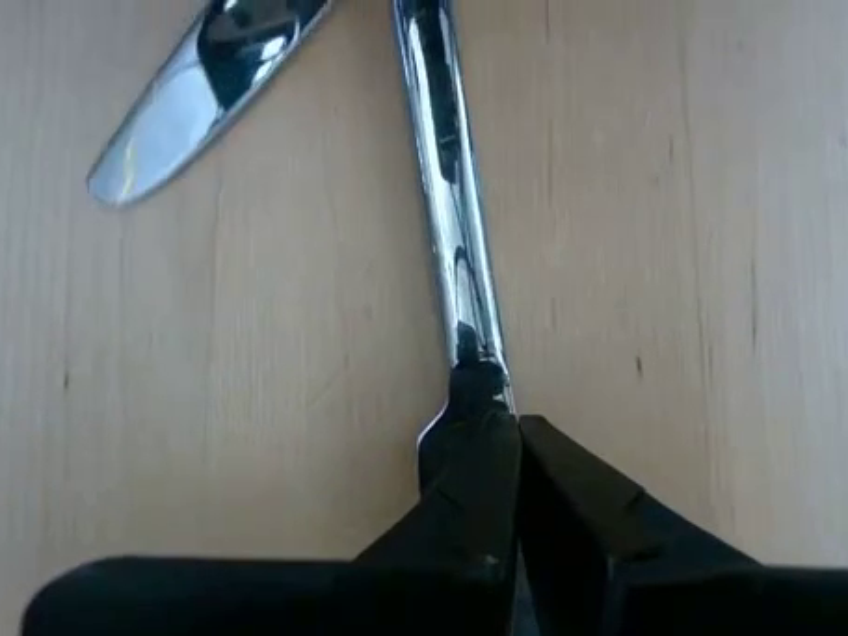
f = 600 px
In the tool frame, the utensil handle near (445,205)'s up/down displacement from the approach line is 4.4cm up.
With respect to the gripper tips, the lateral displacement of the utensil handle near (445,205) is 0.9cm to the left.
